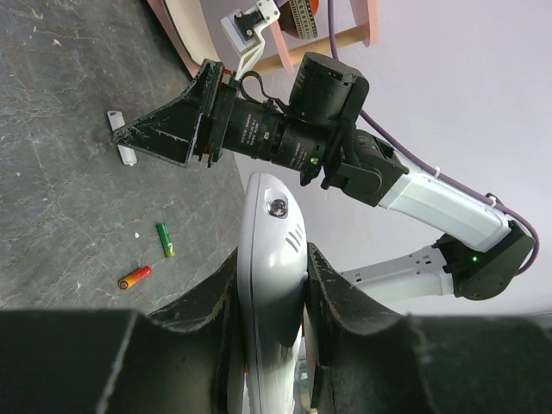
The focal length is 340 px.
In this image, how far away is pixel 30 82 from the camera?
0.919 feet

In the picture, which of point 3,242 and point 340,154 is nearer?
point 3,242

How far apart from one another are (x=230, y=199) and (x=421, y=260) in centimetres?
38.8

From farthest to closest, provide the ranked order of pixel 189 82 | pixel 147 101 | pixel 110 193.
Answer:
pixel 189 82, pixel 147 101, pixel 110 193

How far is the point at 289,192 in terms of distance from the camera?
106mm

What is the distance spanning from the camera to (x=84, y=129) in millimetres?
327

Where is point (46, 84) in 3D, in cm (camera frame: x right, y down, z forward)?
(-20.8, -10.9, 29.6)

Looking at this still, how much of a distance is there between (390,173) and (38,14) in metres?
0.374

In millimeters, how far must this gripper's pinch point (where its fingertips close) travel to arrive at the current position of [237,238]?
539

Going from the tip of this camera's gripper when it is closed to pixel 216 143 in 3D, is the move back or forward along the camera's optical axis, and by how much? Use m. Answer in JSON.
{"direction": "forward", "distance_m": 0.184}

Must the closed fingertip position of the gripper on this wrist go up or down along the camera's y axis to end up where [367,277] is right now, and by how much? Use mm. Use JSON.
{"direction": "down", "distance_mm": 85}

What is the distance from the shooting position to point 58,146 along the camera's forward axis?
290 millimetres

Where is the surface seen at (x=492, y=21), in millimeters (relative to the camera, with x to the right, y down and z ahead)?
(459, -403, 726)

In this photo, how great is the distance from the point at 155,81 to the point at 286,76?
1.273 ft

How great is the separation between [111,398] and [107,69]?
1.448ft

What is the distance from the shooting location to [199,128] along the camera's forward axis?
1.071 ft

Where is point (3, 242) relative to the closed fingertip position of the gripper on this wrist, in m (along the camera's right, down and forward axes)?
(-0.183, 0.004, 0.075)

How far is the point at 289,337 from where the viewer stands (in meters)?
0.097

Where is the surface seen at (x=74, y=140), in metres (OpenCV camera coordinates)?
(-0.193, -0.063, 0.312)

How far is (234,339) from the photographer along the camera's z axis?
3.55 inches

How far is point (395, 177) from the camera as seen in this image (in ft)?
1.212

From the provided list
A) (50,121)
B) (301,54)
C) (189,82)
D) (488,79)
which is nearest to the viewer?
(50,121)

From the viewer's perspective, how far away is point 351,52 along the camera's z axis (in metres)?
0.783

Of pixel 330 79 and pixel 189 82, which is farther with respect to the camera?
pixel 189 82

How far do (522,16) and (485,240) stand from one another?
0.591m

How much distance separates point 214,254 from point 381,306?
0.488m

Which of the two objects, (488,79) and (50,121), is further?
(488,79)
